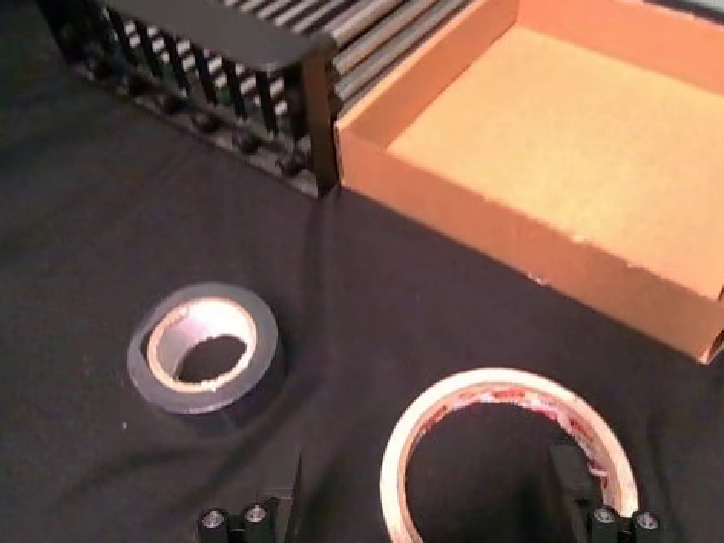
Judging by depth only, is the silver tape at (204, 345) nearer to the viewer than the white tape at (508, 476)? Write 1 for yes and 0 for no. 0
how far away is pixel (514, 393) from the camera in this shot 23.8 cm or so.
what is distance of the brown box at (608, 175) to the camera The brown box at (608, 175) sits about 31.6 cm away.
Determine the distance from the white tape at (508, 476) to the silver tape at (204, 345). Around 13.8 cm, point to point.
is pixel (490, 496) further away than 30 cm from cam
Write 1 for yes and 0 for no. 0
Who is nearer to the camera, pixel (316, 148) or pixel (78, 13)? pixel (316, 148)
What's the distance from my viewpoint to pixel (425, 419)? About 23.3 cm.
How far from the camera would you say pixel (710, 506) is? Somewhere near 20.7 cm.
